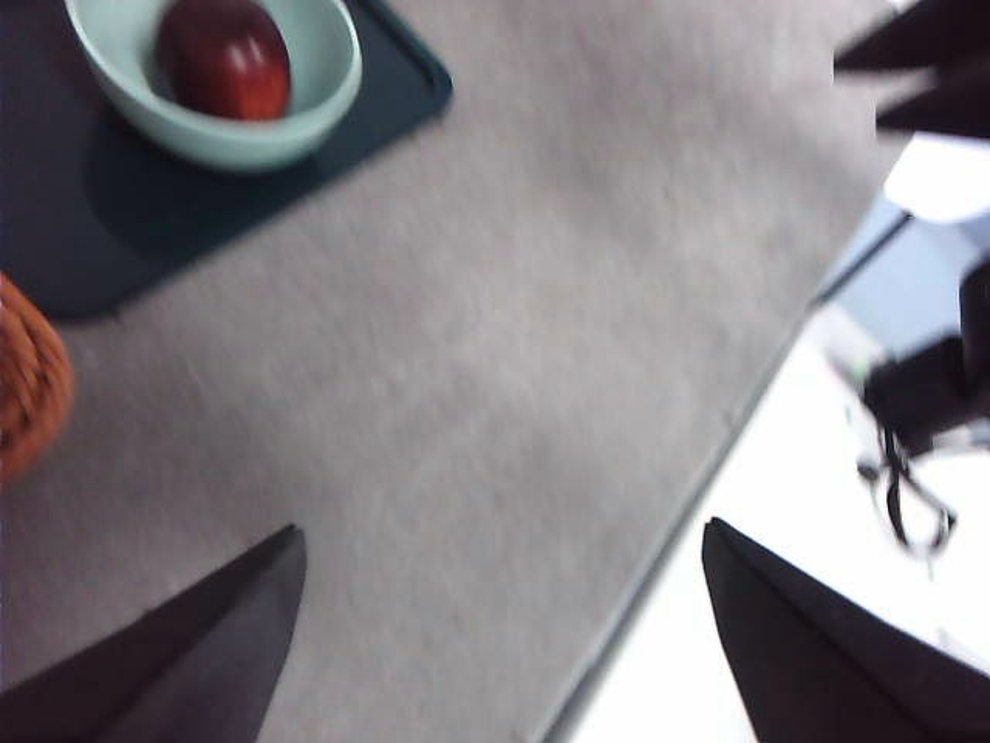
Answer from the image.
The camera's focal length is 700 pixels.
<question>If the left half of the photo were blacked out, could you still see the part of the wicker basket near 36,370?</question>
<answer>no</answer>
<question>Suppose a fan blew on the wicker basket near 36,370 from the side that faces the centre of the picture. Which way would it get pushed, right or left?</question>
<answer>left</answer>
